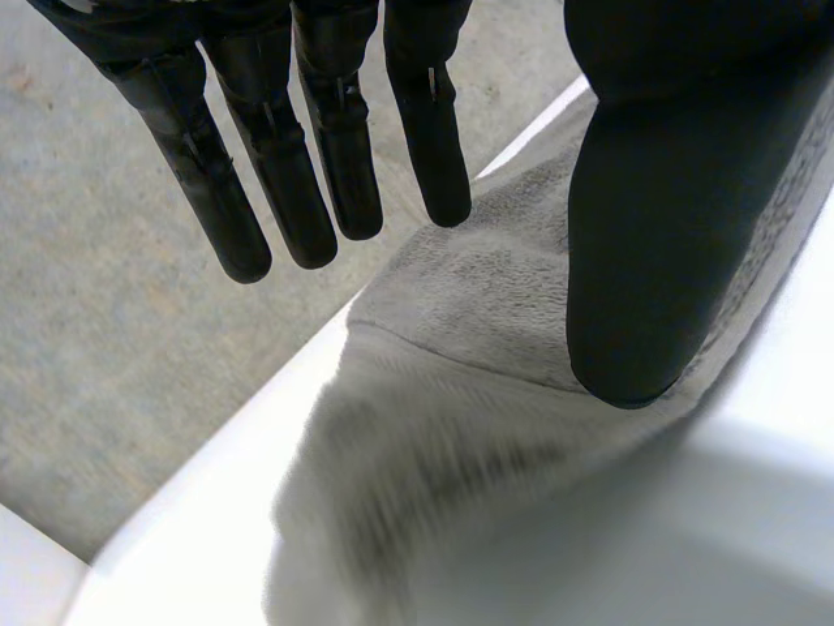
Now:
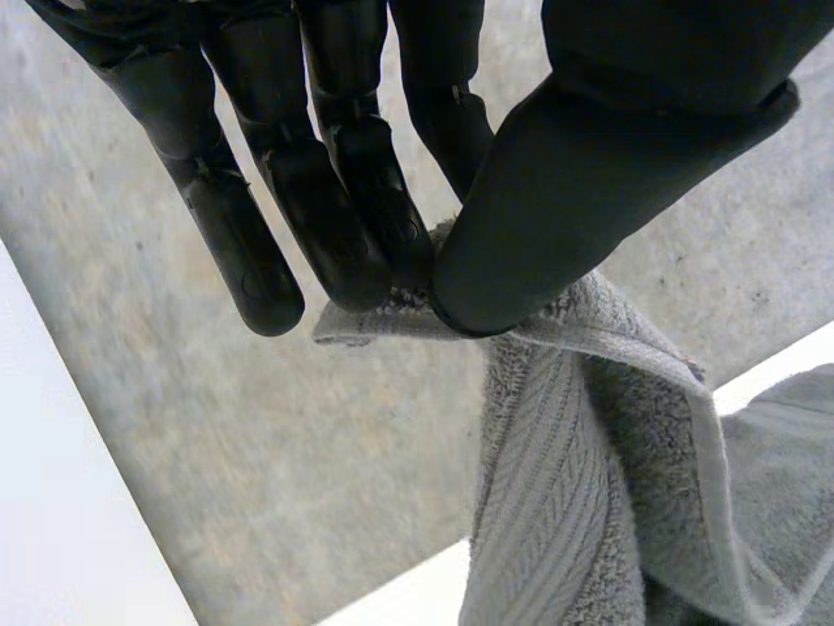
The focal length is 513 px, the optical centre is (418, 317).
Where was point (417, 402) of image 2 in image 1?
[198, 252]
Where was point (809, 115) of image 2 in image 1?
out of view
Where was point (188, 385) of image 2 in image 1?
out of view
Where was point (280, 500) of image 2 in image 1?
[82, 383]
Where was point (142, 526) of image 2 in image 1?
out of view
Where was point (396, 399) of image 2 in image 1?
[175, 254]
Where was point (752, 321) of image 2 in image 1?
[490, 113]
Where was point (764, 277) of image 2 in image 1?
[491, 71]
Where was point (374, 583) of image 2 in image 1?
[209, 431]
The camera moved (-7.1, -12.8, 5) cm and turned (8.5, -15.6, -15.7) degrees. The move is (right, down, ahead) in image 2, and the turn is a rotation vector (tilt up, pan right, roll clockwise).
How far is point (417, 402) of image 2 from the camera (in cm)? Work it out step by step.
In image 1: (198, 252)
Lens distortion: small
With the camera's turn undone = (198, 252) rotated by (-8.5, 15.6, 15.7) degrees = (363, 296)
Parallax in y = 296 − 402 = -106 px
Pixels from centre = 296 − 317 = -21 px
Depth = (focal length × move down − pixels from centre × move ahead) / parallax = (513 × (-12.8) − (-21) × 5) / (-106) = (-6566.4 − (-105)) / (-106) = -6461.4 / (-106) = 61.0 cm
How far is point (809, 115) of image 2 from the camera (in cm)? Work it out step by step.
In image 1: out of view, so can't triangulate
Depth by eye ≈ 68.3 cm
